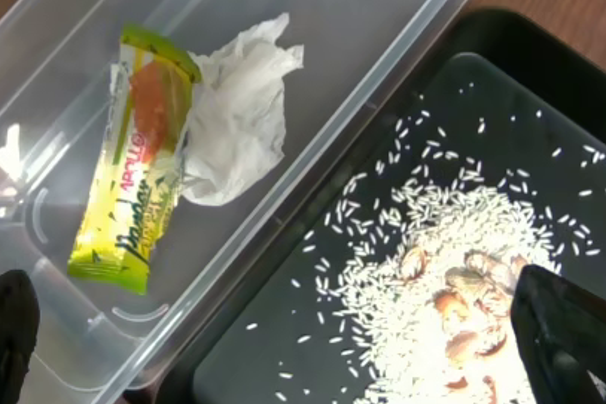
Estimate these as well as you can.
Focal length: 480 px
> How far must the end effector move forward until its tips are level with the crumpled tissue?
6.5in
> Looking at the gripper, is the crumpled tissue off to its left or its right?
left
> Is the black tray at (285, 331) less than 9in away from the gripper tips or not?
yes
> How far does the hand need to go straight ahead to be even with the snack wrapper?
5.4in
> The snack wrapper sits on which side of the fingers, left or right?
left
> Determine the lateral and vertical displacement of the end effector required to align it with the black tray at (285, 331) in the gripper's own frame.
0.4in right, 5.2in down
